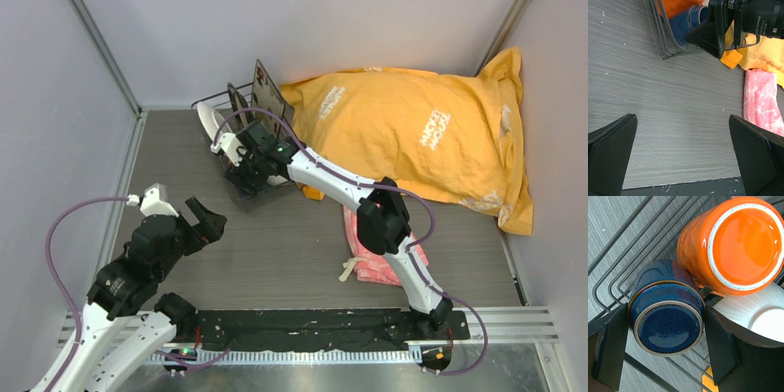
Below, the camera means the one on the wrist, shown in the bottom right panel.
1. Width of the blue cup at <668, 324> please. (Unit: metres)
About 0.059 m.
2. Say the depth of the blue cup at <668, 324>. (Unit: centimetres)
12.1 cm or so.
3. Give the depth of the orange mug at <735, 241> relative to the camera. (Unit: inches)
The camera is 5.3 in from the orange mug at <735, 241>.
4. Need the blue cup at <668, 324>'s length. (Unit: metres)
It measures roughly 0.087 m.
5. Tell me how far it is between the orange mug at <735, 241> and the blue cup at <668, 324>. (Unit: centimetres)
I get 8.4 cm.
